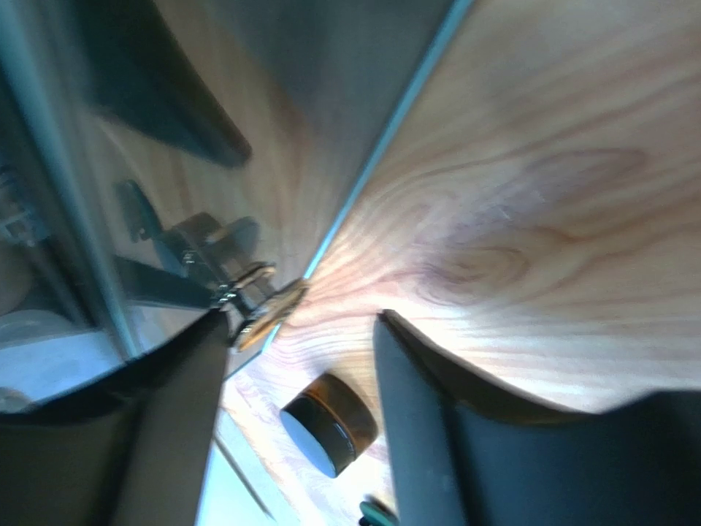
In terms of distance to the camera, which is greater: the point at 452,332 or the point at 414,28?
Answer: the point at 452,332
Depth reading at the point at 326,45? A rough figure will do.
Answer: around 12 cm
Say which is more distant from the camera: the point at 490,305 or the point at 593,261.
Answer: the point at 490,305
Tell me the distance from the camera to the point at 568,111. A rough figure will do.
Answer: around 9 cm
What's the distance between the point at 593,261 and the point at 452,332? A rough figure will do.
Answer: around 6 cm
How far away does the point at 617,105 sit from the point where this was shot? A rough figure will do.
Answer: around 9 cm
